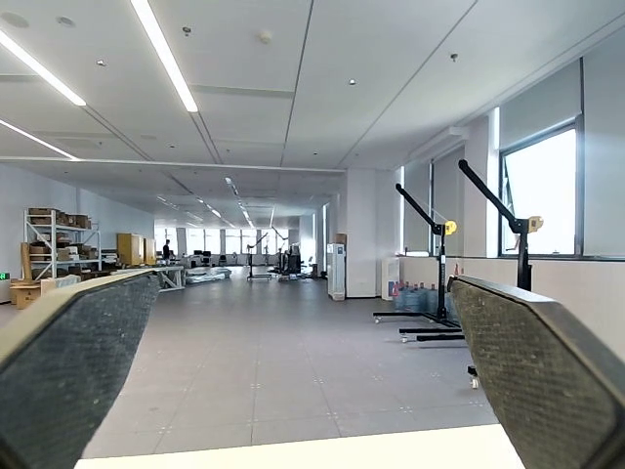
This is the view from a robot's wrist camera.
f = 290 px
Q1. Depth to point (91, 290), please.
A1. 6.5 centimetres

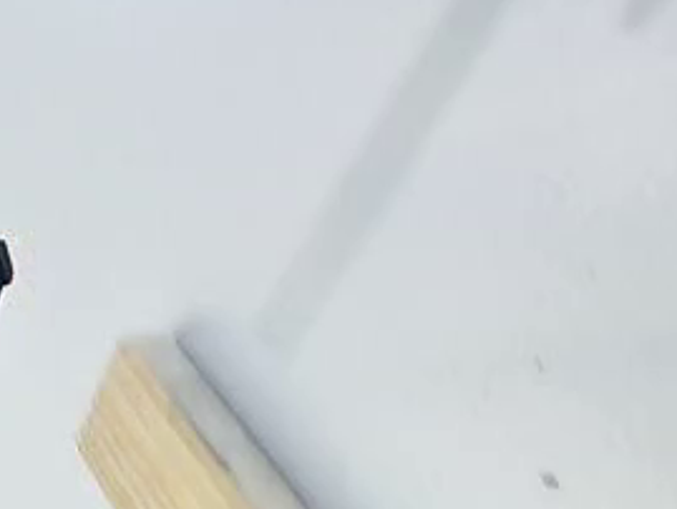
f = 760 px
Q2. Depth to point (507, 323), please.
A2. 18.7 centimetres

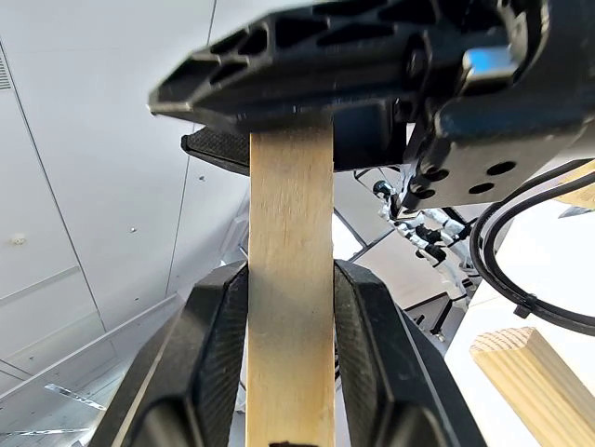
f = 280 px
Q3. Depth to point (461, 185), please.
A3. 7.7 centimetres

